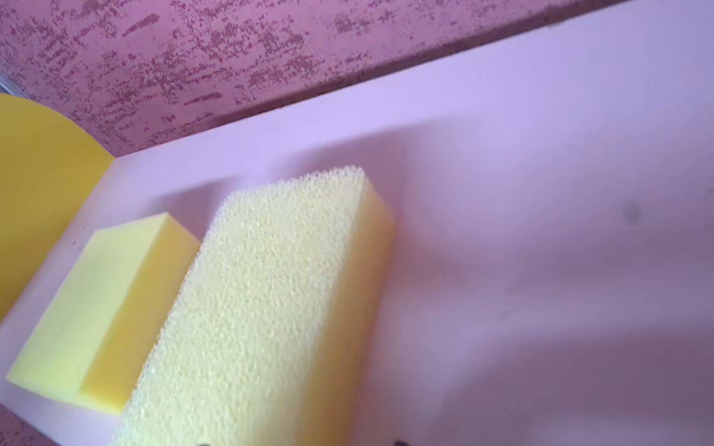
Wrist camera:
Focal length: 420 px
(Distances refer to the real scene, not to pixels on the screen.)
Between pixel (239, 95) and pixel (438, 237), the distance is 12.9 inches.
As far as I can tell, pixel (491, 107) is 6.8 inches from the camera.
The direct distance between pixel (508, 92) and pixel (131, 247) works out to 7.1 inches.
